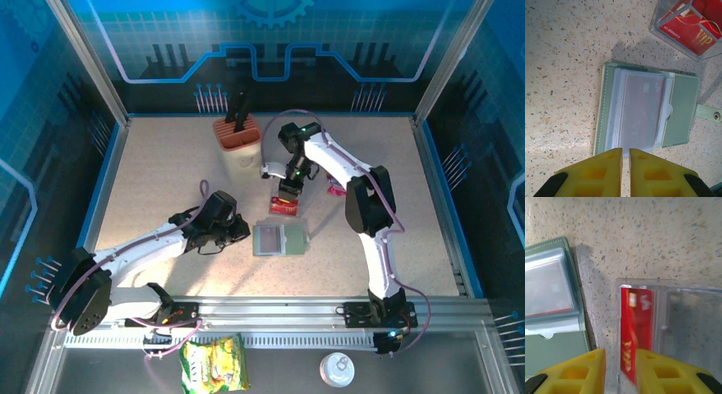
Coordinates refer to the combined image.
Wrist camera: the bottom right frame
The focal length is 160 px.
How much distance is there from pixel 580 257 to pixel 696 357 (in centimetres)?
15.1

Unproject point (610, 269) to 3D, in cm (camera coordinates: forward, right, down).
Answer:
(16.1, -1.3, -2.6)

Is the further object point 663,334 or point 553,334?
point 553,334

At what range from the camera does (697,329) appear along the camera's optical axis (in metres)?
0.149

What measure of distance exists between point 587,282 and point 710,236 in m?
0.121

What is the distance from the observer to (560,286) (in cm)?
16.4

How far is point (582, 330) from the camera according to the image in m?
0.172

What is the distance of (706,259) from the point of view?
5.46 inches

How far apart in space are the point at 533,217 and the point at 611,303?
131mm

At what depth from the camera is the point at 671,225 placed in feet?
0.464

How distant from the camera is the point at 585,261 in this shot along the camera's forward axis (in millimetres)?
167

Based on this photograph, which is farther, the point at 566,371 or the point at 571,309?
the point at 571,309

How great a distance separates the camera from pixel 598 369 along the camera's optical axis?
6.6 cm

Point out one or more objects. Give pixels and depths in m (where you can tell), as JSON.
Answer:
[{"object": "red card", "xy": [636, 327], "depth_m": 0.124}, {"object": "clear stand", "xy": [691, 333]}]

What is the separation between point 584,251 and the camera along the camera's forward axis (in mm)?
165

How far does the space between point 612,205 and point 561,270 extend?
8.1cm

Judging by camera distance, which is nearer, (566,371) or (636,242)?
(566,371)

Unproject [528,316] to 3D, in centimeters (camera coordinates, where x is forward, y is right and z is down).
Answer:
(18.2, -11.2, 2.5)
